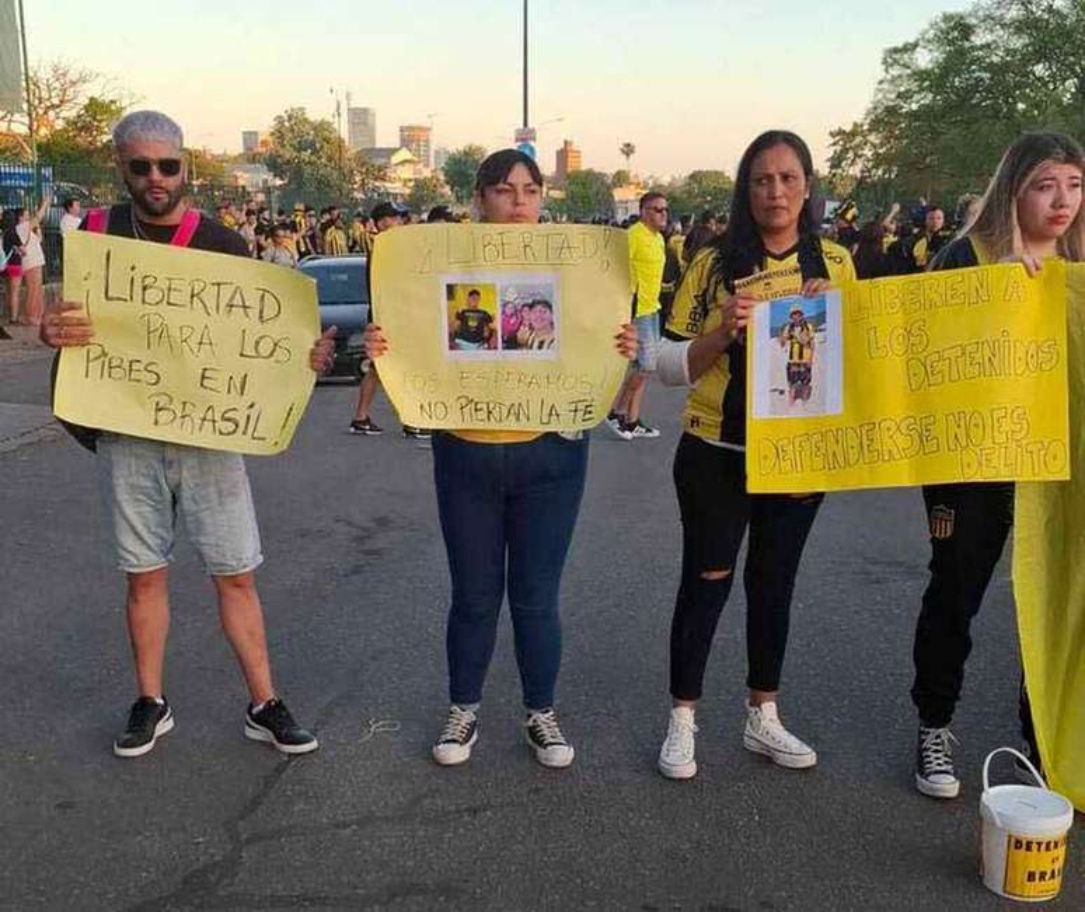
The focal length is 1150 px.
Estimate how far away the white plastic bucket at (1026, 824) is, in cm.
290.0
